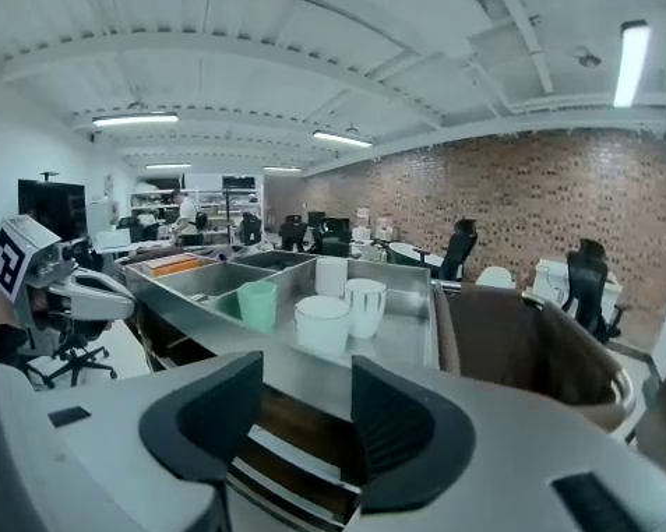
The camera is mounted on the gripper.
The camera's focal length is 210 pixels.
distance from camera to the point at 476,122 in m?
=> approx. 2.49 meters
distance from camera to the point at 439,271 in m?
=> approx. 2.39 meters
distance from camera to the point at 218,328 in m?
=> approx. 0.27 meters
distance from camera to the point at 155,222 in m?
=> approx. 3.33 meters
